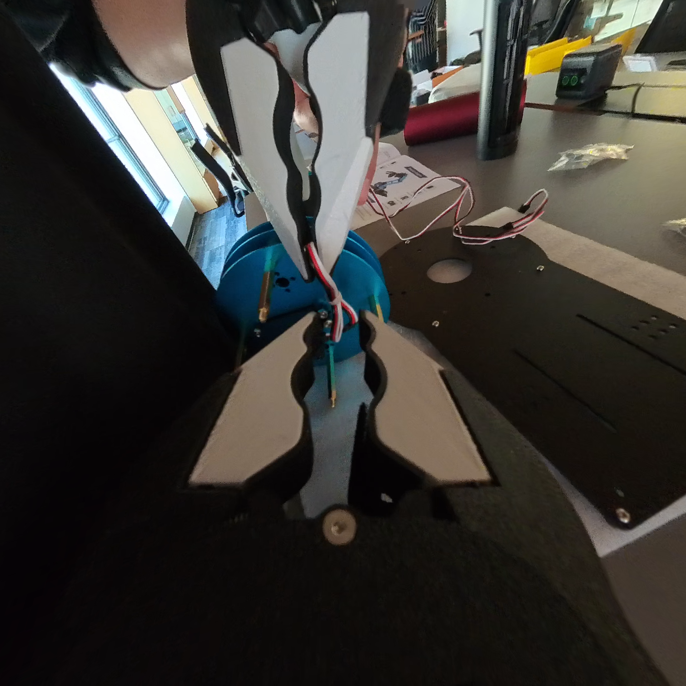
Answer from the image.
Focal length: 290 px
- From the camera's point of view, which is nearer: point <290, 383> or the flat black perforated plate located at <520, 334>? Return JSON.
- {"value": "point <290, 383>"}
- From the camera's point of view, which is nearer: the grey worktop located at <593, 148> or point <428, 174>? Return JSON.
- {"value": "grey worktop located at <593, 148>"}
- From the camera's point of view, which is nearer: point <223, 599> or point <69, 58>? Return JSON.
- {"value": "point <223, 599>"}
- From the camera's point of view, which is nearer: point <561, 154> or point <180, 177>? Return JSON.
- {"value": "point <561, 154>"}
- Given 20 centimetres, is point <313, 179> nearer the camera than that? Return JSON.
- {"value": true}
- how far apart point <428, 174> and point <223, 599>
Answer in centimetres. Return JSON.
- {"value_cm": 55.0}
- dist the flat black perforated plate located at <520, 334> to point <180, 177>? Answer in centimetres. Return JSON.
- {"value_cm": 513.2}
